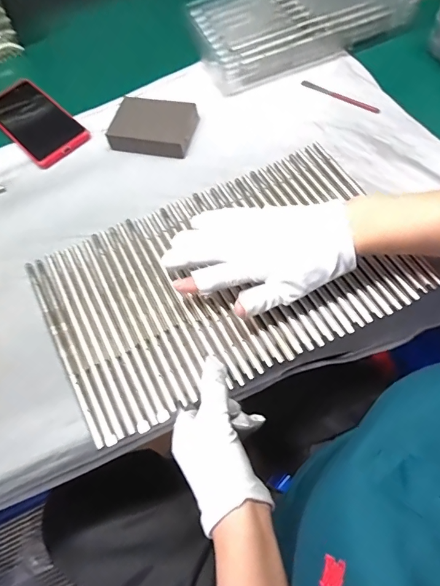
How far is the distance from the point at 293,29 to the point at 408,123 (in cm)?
19.5

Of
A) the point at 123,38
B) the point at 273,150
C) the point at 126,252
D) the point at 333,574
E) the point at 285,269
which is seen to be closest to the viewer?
the point at 333,574

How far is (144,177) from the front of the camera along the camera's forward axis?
1.557ft

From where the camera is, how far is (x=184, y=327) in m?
0.380

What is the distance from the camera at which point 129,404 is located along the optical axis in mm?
352

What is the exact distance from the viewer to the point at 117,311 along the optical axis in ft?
1.282

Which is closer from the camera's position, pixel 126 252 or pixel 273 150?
pixel 126 252

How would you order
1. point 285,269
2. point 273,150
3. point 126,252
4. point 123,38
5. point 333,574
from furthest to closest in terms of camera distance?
point 123,38, point 273,150, point 126,252, point 285,269, point 333,574

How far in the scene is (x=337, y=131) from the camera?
47.2 centimetres

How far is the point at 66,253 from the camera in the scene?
1.410ft

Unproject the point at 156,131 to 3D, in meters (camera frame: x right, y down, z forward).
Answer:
(-0.074, -0.189, 0.468)

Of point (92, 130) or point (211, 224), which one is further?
point (92, 130)

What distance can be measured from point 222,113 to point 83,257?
0.824ft

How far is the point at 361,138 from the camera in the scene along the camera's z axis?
1.516 feet

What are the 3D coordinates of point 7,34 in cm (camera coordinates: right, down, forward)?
(-30.3, -36.8, 57.1)

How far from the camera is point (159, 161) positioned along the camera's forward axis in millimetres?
482

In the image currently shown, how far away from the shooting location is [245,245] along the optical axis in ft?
1.202

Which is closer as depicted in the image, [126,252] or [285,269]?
[285,269]

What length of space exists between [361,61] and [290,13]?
123mm

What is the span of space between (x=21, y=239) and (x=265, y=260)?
27.3 cm

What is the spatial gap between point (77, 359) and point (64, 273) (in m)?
0.098

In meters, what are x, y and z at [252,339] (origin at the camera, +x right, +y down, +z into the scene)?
(0.030, 0.043, 0.367)
